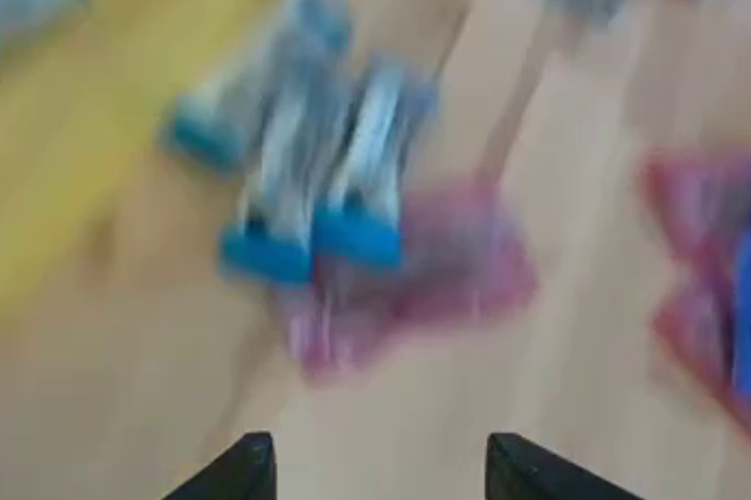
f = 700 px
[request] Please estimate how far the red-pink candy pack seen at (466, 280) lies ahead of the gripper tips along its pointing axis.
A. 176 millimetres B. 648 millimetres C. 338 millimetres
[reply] A
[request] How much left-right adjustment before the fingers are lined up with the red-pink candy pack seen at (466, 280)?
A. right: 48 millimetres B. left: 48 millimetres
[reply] A
